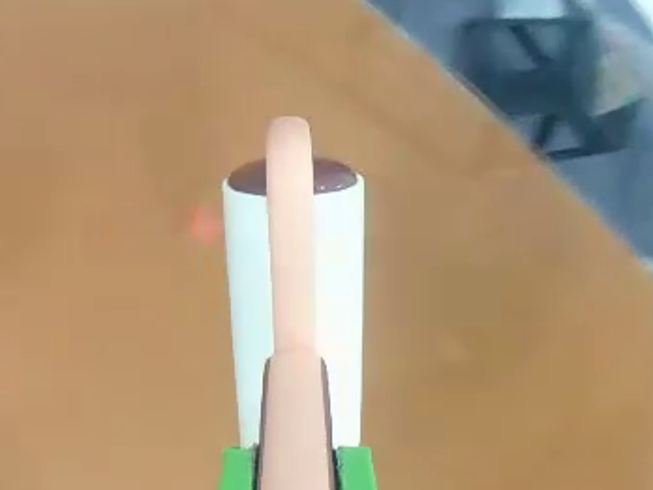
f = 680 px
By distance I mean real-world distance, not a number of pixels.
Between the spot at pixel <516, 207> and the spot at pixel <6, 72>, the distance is 48 cm.
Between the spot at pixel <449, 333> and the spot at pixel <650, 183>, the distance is 195 cm.
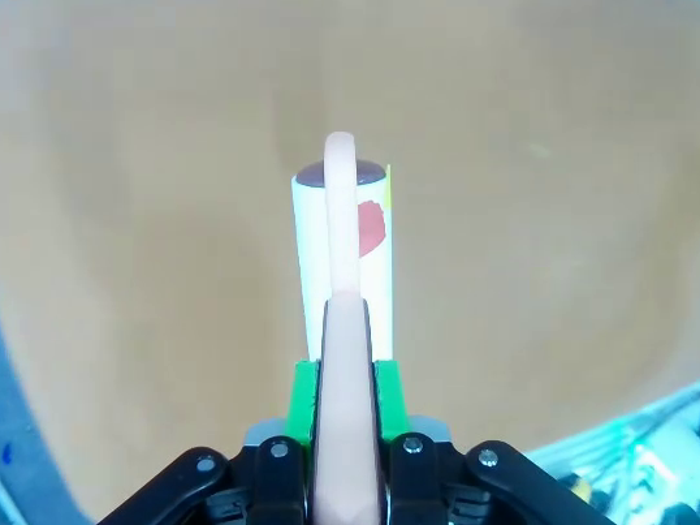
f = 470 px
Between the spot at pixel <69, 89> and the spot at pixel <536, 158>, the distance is 45 cm.
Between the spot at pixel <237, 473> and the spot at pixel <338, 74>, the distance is 36 cm.
